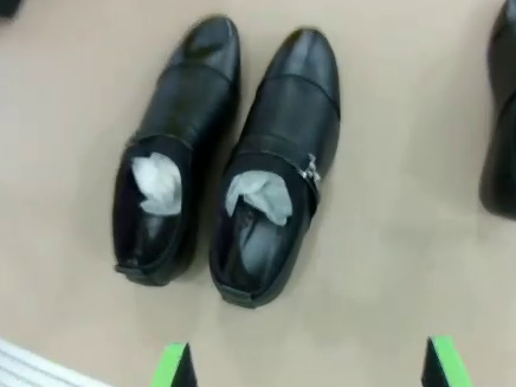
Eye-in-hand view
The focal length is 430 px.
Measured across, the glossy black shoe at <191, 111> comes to 7.2 cm.
